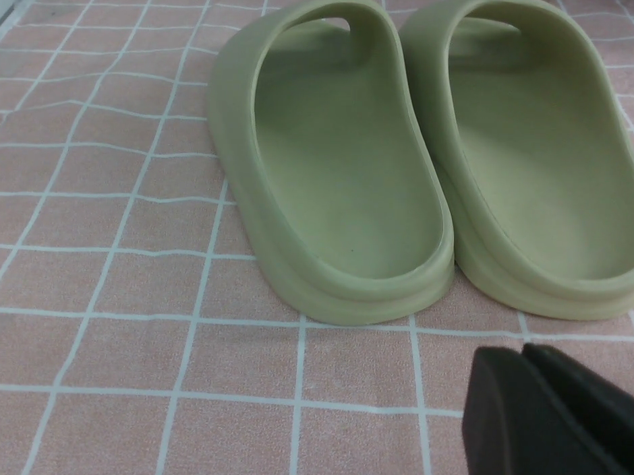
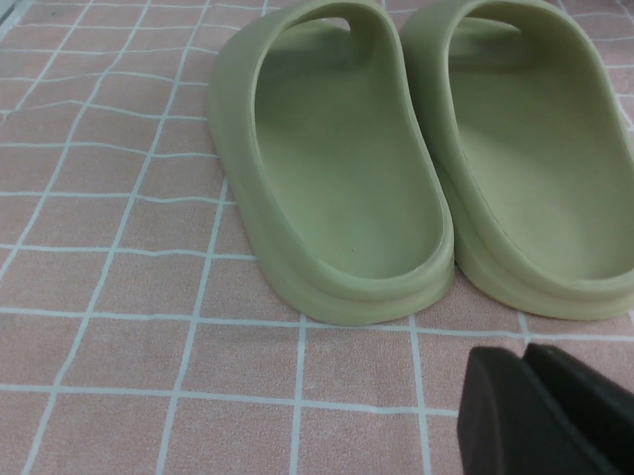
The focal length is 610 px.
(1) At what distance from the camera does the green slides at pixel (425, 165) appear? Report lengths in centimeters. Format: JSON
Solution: {"estimate_cm": 29.1}
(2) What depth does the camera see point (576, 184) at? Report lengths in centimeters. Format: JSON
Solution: {"estimate_cm": 30.7}
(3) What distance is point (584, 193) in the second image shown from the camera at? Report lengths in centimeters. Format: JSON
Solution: {"estimate_cm": 30.2}
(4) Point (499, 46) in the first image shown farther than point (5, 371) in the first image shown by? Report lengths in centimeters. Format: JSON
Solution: {"estimate_cm": 14.5}
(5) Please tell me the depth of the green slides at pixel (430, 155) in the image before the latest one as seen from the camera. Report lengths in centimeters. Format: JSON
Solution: {"estimate_cm": 30.8}
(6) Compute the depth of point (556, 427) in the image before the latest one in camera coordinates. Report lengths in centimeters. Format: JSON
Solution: {"estimate_cm": 9.2}
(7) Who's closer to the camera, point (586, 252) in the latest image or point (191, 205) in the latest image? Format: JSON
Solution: {"estimate": "point (586, 252) in the latest image"}
